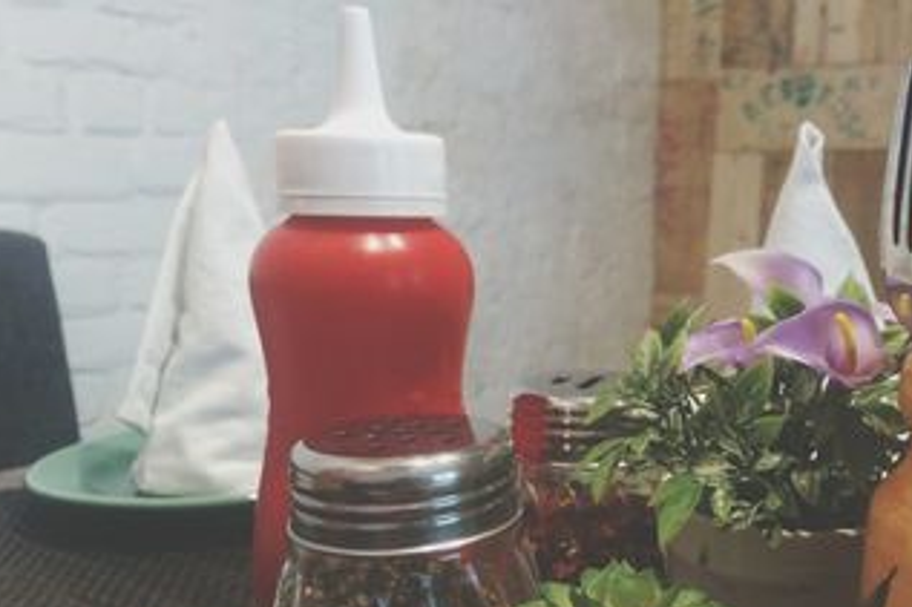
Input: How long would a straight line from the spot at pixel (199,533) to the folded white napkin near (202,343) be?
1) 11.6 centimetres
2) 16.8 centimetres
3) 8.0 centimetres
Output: 1)
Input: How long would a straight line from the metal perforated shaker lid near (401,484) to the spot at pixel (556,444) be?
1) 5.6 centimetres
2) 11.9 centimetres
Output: 2)
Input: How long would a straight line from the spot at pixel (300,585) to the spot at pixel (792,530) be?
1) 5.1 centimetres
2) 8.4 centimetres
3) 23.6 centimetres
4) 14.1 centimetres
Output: 4)
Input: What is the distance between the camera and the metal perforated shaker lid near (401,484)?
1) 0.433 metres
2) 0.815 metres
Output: 1)
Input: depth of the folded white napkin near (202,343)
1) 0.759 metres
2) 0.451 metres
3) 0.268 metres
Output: 1)
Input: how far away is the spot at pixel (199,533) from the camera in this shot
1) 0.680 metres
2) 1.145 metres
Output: 1)
